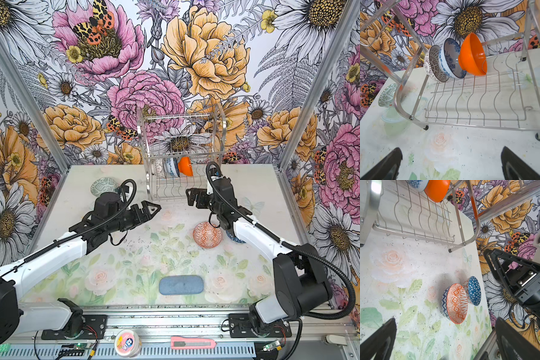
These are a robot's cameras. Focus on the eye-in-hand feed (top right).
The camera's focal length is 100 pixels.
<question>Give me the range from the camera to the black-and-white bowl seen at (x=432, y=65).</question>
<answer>Roughly 0.312 metres from the viewpoint.</answer>
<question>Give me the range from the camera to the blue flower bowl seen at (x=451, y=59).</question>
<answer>Roughly 0.363 metres from the viewpoint.</answer>
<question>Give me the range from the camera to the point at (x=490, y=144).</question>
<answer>Roughly 0.242 metres from the viewpoint.</answer>
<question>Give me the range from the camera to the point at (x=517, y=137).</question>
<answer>Roughly 0.227 metres from the viewpoint.</answer>
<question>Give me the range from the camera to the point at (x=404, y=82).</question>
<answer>Roughly 0.281 metres from the viewpoint.</answer>
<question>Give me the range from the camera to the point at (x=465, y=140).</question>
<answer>Roughly 0.271 metres from the viewpoint.</answer>
